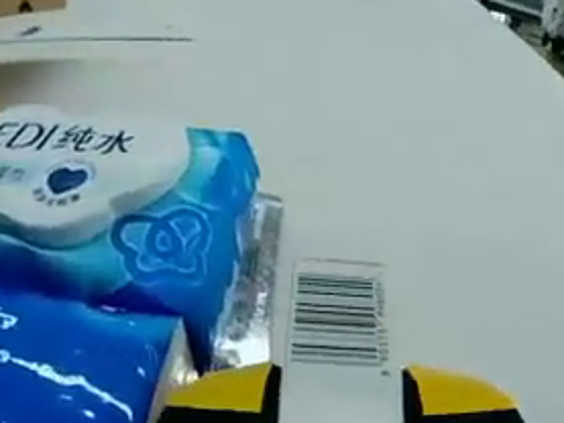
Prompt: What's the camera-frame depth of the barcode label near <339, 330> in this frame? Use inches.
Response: Roughly 6.9 inches.

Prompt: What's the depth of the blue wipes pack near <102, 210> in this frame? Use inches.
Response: Roughly 4.9 inches.

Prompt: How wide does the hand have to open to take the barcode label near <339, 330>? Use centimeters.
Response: Roughly 4.0 centimeters.

